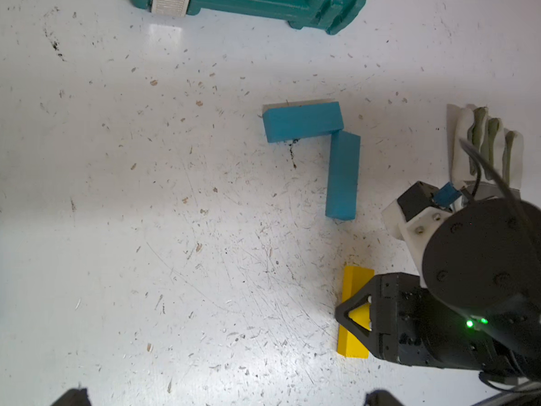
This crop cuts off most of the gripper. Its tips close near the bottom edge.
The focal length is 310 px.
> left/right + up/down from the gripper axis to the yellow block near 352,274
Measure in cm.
13.6 centimeters right, then 10.1 centimeters down
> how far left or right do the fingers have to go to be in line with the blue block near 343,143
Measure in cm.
12.9 centimeters right
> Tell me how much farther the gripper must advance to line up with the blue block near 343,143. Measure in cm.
~28.2 centimeters
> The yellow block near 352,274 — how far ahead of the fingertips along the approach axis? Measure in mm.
~215 millimeters
